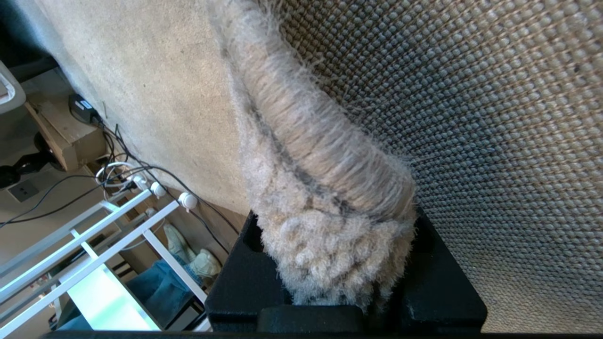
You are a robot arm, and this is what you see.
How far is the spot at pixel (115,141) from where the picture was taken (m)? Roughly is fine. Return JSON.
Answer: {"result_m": 1.01}
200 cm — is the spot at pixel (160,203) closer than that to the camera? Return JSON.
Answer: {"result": true}
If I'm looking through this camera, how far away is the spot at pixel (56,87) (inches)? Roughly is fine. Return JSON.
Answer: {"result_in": 37}
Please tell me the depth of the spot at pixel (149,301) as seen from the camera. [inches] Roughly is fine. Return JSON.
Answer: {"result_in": 45}
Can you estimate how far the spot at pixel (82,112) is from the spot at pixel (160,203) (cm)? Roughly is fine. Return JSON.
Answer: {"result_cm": 38}
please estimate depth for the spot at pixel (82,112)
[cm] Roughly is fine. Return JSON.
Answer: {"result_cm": 95}
